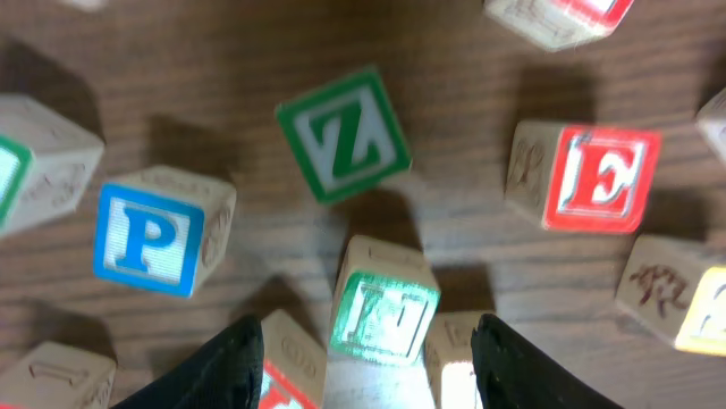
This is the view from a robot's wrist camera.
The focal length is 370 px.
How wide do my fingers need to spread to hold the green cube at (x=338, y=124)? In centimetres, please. ~2.9 cm
